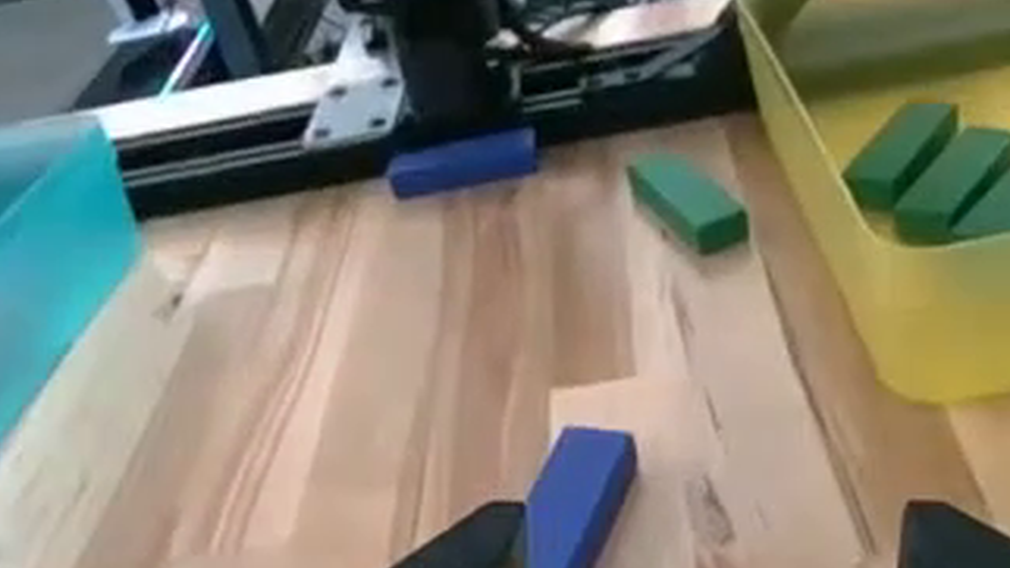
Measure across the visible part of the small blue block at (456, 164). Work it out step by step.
Actual size ≈ 7.4 cm
Opposite edges: (391, 179), (535, 148)
Size in the image = √((535 − 391)² + (179 − 148)²) = 147 px
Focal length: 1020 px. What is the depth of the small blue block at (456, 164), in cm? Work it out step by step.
Depth = focal length × actual size / size in the image = 1020 × 7.4 / 147 = 51.3 cm
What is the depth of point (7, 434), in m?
0.41
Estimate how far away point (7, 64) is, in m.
3.50
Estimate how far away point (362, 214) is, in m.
0.51
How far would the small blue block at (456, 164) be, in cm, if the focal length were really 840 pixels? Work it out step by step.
Depth = focal length × actual size / size in the image = 840 × 7.4 / 147 = 42.3 cm
